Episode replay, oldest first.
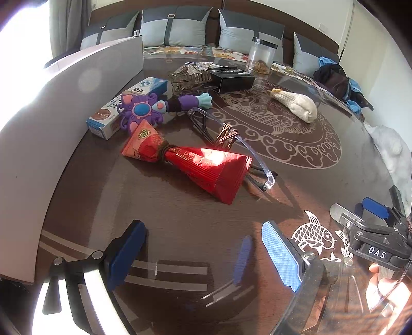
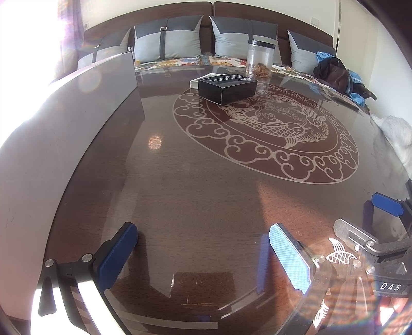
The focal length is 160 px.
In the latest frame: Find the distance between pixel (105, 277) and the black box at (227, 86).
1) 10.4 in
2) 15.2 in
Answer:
1
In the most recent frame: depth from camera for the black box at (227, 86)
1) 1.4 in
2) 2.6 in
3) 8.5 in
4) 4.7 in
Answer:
3
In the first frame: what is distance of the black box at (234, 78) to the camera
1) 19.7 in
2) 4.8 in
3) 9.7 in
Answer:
3
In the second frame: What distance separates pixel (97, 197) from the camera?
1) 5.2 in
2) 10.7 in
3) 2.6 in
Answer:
1
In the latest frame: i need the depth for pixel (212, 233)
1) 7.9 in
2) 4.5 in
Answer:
2
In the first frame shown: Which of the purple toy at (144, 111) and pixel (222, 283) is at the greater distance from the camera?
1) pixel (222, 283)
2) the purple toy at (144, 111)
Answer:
2
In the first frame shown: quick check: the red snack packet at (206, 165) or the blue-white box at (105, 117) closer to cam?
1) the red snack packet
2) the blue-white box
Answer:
1
